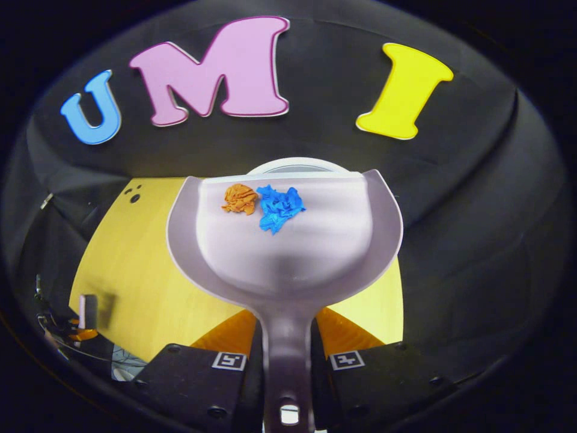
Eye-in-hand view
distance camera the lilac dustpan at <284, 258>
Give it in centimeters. I'd say 15.4 centimeters.
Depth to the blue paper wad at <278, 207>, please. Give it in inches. Roughly 6.7 inches.
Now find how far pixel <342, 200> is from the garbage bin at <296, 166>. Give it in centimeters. I'd say 21.1 centimeters.
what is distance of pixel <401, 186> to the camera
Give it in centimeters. Approximately 55.2 centimeters.
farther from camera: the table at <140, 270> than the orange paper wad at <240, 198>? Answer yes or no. Yes.
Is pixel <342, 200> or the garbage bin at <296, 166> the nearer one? Pixel <342, 200> sits closer.
